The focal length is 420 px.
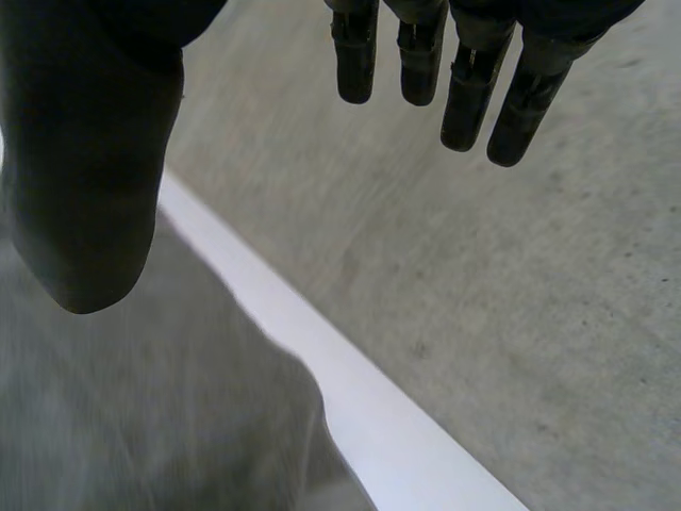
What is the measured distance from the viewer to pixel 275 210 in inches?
31.03

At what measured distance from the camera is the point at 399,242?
0.688 metres

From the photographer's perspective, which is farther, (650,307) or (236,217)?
(236,217)

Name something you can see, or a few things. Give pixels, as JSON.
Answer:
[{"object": "towel", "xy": [139, 405]}]

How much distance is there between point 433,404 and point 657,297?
0.345 m

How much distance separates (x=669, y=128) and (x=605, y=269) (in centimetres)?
19.7

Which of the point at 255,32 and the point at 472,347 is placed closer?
the point at 472,347

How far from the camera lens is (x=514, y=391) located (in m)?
0.617

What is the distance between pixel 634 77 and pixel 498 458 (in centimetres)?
56.9

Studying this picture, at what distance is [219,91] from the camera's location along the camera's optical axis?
0.841m

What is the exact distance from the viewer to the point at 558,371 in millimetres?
593

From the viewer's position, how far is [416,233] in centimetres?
67.6

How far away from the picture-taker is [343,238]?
73.0 centimetres

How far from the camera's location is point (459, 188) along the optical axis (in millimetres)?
648

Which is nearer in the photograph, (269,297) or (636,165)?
(636,165)

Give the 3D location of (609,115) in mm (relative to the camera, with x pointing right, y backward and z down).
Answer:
(369, -563, -185)

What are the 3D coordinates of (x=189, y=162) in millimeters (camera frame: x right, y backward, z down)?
(-307, -875, -188)

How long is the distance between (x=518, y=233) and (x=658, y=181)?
0.592 ft
